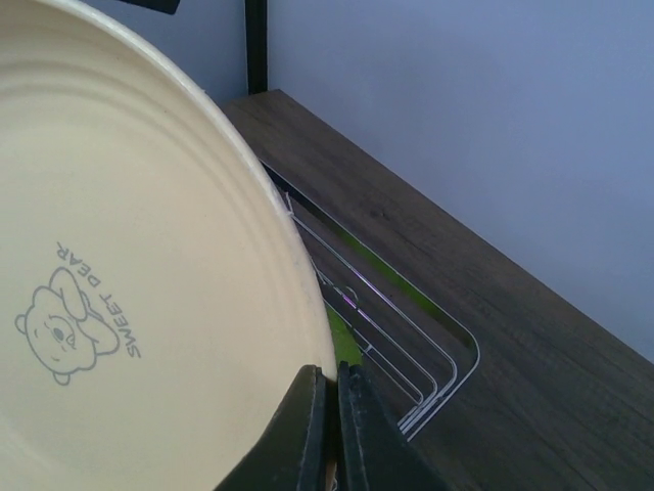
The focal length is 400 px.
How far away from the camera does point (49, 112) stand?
0.390ft

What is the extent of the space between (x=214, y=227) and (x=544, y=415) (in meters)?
0.377

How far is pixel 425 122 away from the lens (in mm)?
528

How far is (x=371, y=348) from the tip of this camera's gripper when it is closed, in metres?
0.310

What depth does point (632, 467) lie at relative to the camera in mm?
337

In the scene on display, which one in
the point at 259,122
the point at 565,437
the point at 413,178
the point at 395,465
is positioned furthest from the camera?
the point at 259,122

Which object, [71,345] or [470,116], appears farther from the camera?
[470,116]

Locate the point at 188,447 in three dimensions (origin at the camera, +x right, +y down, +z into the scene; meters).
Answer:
(-0.044, 0.065, 0.127)

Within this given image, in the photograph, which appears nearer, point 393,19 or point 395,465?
point 395,465

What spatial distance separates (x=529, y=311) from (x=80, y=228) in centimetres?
45.2

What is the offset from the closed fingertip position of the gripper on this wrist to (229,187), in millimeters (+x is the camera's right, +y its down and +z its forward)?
(-27, -50, 11)

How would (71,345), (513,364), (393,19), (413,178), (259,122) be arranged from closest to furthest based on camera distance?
(71,345), (513,364), (393,19), (413,178), (259,122)

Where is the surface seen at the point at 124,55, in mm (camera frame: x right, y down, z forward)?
(-50, -47, 98)

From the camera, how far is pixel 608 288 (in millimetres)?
422

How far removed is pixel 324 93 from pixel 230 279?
0.621 metres

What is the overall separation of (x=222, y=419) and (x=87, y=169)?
8.7cm

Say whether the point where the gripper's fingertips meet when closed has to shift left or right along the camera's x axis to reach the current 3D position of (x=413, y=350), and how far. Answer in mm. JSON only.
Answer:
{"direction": "right", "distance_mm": 87}

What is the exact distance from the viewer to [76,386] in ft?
0.451

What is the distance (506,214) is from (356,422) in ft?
1.568

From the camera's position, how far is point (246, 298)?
112 millimetres

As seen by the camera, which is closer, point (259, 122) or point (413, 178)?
point (413, 178)

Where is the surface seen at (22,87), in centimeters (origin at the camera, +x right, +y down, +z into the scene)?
(-9.0, -4.7, 11.7)

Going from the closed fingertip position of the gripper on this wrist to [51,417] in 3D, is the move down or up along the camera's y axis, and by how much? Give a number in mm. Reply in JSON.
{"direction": "down", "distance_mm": 28}

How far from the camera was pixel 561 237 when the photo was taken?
1.450ft

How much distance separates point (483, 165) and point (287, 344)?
0.446 m

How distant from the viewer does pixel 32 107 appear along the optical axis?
120 millimetres

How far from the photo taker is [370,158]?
636 millimetres
